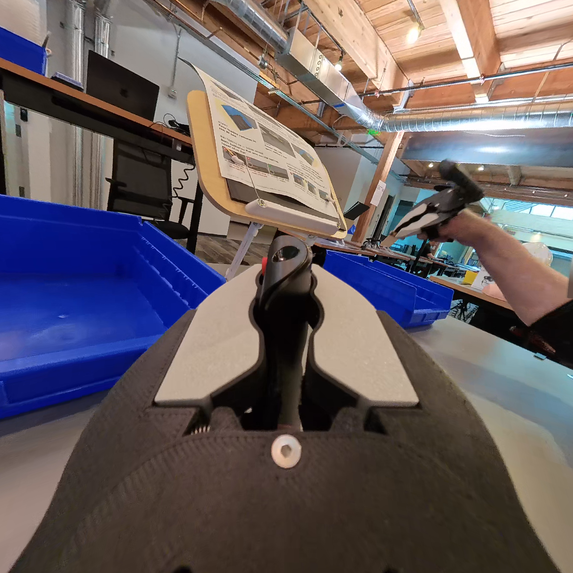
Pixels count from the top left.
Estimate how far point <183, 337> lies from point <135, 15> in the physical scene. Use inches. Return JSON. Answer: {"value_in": 196.3}
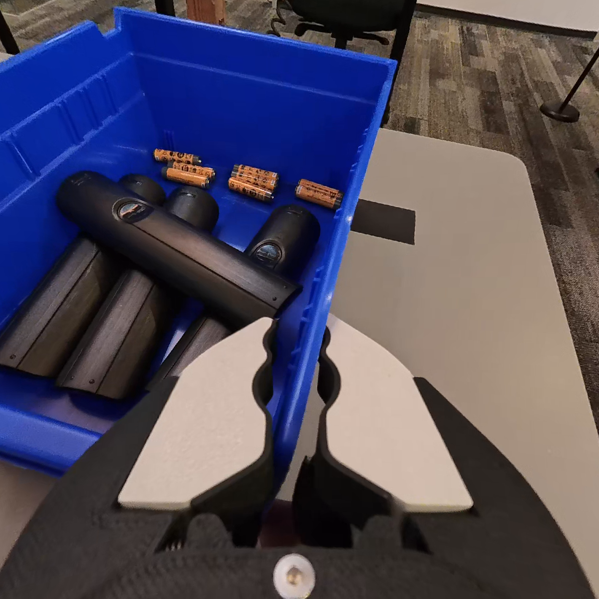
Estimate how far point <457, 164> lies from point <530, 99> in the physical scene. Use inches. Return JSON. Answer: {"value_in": 113.0}
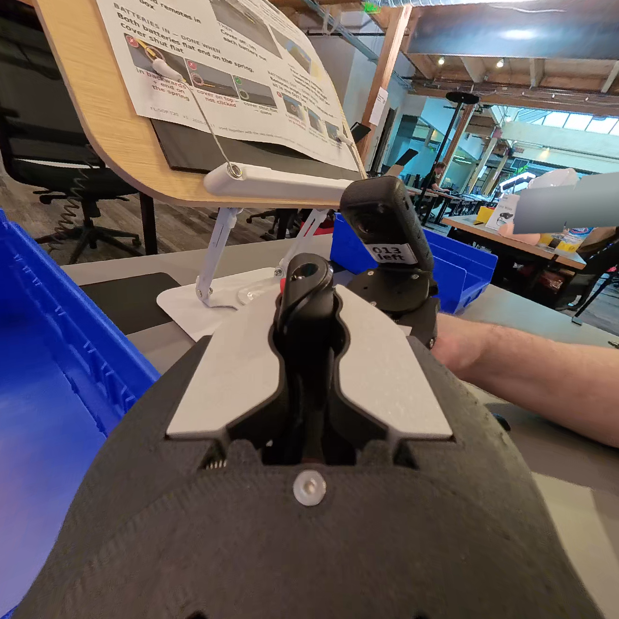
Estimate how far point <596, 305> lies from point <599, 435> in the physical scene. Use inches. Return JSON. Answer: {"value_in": 192.1}
